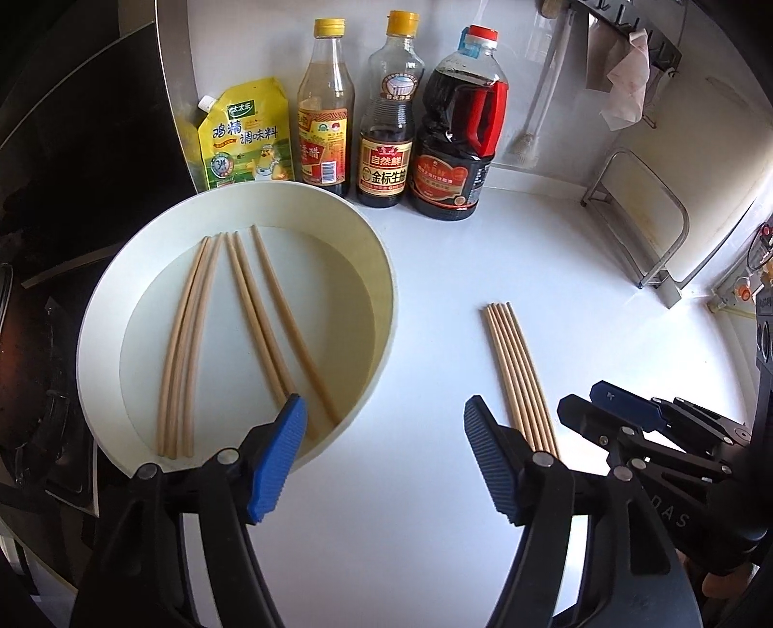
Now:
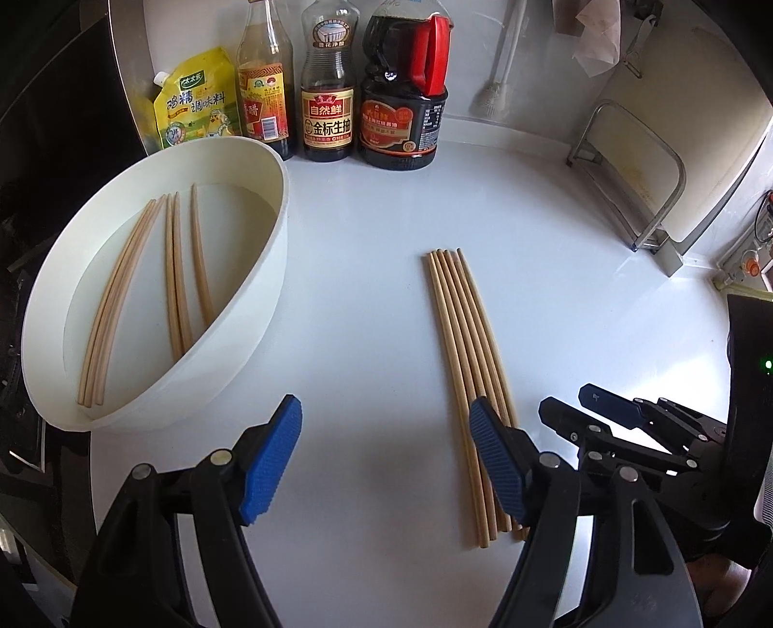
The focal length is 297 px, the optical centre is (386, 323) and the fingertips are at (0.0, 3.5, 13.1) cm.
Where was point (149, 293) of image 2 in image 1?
[230, 335]
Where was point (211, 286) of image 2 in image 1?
[303, 333]
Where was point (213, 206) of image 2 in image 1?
[282, 249]
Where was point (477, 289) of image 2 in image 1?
[524, 337]
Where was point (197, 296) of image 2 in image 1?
[290, 343]
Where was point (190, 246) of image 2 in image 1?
[267, 288]
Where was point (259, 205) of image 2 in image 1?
[332, 253]
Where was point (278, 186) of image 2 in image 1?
[354, 238]
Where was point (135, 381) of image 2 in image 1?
[231, 432]
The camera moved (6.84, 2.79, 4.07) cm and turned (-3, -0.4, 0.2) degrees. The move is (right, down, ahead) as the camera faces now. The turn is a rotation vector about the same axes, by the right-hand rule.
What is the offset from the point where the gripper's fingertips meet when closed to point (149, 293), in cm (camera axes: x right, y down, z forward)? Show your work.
In image 1: (230, 335)
Lens distortion: too large to triangulate
Depth ≈ 19.3 cm
Right of the camera ≈ -20.3 cm
Down from the camera ≈ -2.5 cm
Offset = (right, down, depth) - fingertips = (-20.3, -2.5, 19.3) - (0.0, 3.5, 13.1) = (-20.3, -6.0, 6.2) cm
Between the fingers? no
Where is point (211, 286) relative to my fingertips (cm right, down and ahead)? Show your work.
In image 1: (303, 333)
Lens distortion: too large to triangulate
Depth ≈ 20.2 cm
Right of the camera ≈ -13.7 cm
Down from the camera ≈ -2.9 cm
Offset = (right, down, depth) - fingertips = (-13.7, -2.9, 20.2) - (0.0, 3.5, 13.1) = (-13.7, -6.4, 7.1) cm
Between the fingers? no
